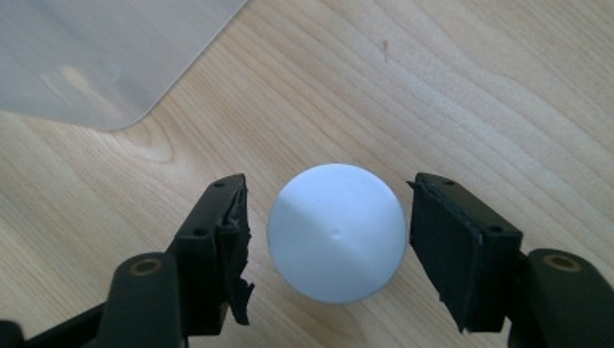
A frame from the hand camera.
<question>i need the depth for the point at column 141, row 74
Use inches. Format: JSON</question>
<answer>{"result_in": 6.3}</answer>
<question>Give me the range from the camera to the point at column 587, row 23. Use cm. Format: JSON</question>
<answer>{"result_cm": 15.2}</answer>
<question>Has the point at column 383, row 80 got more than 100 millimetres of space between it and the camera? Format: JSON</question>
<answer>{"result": true}</answer>
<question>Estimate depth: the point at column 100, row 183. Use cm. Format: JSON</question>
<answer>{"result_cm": 15.9}</answer>
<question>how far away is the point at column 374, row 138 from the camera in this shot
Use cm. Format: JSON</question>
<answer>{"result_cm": 15.4}</answer>
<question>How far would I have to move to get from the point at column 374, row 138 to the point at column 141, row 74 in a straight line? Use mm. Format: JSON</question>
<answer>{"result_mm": 111}</answer>
